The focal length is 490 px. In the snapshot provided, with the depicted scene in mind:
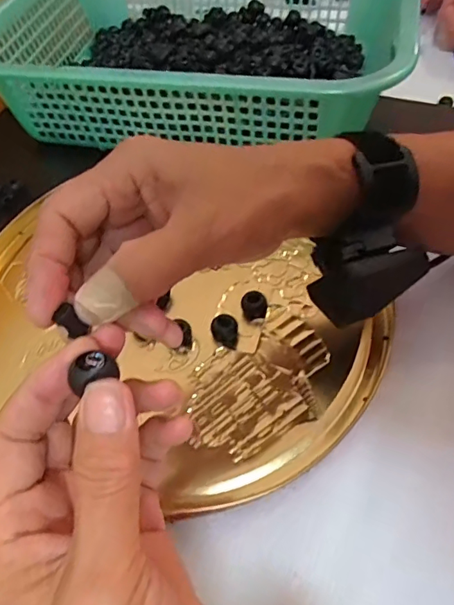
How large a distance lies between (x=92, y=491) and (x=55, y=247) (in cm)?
9.2

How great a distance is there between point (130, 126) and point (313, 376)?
0.900ft

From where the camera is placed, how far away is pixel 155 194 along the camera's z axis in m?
0.197

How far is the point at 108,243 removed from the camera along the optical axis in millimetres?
221

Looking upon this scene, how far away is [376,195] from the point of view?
24.1 cm

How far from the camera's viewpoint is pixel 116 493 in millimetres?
154

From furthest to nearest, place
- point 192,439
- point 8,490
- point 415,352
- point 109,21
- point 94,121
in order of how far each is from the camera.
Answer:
1. point 109,21
2. point 94,121
3. point 415,352
4. point 192,439
5. point 8,490

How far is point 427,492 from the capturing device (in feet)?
0.910

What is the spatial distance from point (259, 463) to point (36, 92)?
1.183 feet

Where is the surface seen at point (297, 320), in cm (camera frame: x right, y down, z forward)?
(4.7, 1.2, 32.7)

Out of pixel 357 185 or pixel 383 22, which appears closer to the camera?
pixel 357 185

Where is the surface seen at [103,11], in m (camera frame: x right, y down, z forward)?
(-0.155, -0.366, 0.591)

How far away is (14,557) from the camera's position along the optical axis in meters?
0.153

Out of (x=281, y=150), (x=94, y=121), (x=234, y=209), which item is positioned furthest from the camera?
(x=94, y=121)

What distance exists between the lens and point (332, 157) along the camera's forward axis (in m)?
0.232

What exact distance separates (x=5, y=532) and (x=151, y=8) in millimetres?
615

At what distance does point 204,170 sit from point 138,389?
0.092 meters

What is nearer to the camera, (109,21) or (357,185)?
(357,185)

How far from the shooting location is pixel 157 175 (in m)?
0.195

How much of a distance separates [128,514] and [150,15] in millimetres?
609

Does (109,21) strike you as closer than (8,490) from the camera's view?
No

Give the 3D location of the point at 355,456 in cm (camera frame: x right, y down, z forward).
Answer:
(7.2, 8.7, 28.3)

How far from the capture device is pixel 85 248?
0.213 meters
